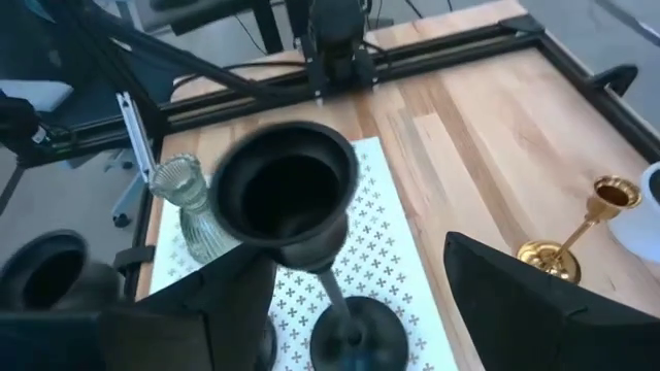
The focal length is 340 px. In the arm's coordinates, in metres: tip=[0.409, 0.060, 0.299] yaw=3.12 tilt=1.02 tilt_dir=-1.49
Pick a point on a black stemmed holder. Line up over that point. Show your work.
Black stemmed holder: at (361, 334)
Where the gripper would land: (381, 343)
Error right in the image: about -0.012 m
Error up in the image: about 0.005 m
Image right, in the arm's axes = (cos(yaw), sin(yaw)) = (cos(3.12), sin(3.12)) = (-1.000, 0.022)
Image up, in the arm's axes = (-sin(yaw), cos(yaw)) = (-0.022, -1.000)
Move = error right * image right + error up * image up = -0.012 * (-1.000, 0.022) + 0.005 * (-0.022, -1.000) = (0.012, -0.005) m
New position = tip + move = (0.409, 0.060) + (0.012, -0.005) = (0.421, 0.055) m
Length of the move = sqrt(0.012^2 + (-0.005)^2) = 0.013 m
Lined up before the move (within 0.02 m)? 0.013 < 0.02, so yes
